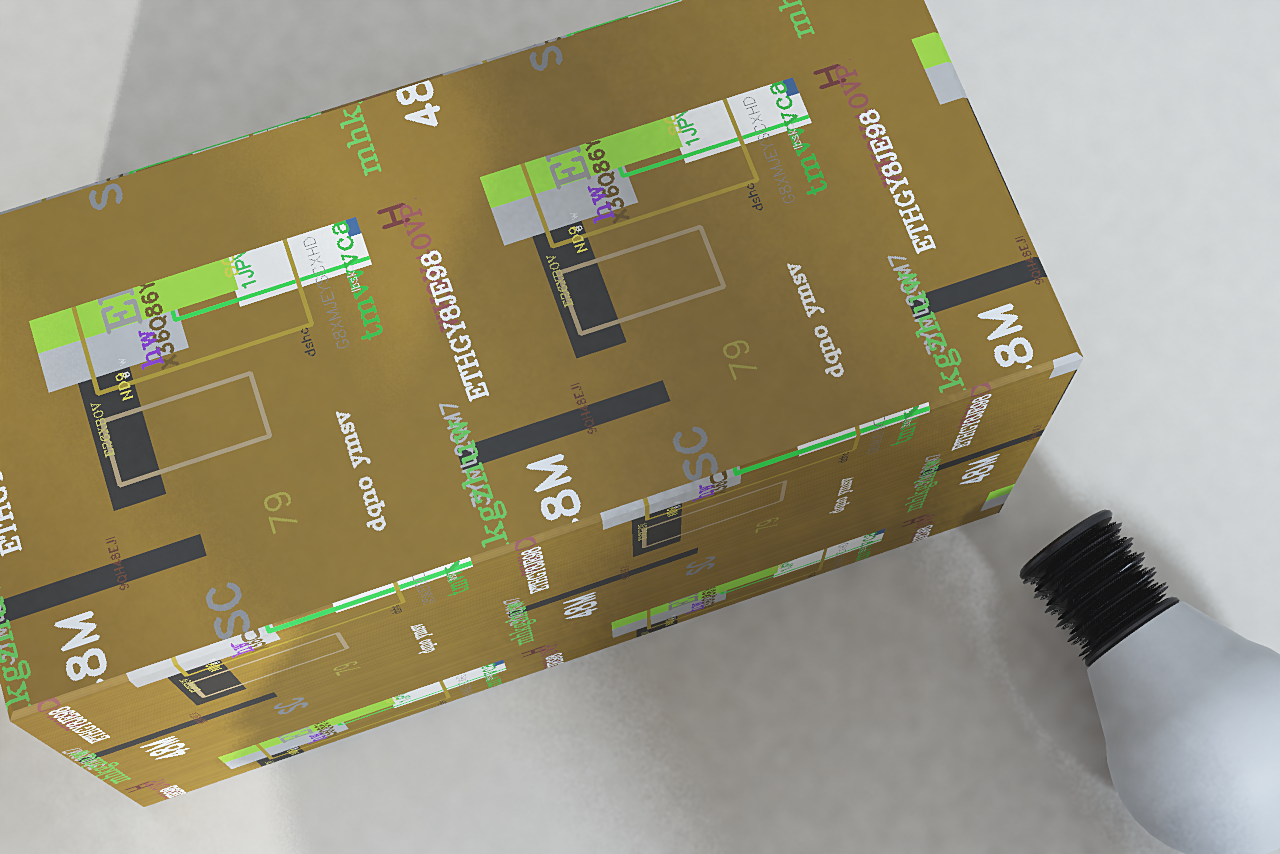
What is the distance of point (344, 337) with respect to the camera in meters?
0.26

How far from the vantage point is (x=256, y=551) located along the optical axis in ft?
0.83

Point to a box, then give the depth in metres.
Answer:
[500, 377], 0.260 metres

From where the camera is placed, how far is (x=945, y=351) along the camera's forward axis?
260 mm

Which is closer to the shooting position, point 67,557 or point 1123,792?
point 67,557

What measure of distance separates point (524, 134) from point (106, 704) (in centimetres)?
8.8

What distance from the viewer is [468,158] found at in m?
0.27

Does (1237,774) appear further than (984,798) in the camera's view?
No

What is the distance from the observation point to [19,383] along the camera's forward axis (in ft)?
0.85

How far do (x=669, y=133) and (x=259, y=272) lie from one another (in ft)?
0.18

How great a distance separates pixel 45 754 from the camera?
315mm

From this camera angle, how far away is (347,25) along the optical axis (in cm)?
35.4

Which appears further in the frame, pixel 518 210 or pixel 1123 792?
pixel 1123 792

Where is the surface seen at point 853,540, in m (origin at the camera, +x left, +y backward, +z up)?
(-0.031, -0.309, -0.017)

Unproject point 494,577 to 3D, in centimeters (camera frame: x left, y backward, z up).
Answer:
(1.8, -26.1, -1.9)

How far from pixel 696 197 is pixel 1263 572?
0.12 metres

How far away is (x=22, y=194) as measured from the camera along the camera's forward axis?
345mm

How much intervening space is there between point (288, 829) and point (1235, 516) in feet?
0.50
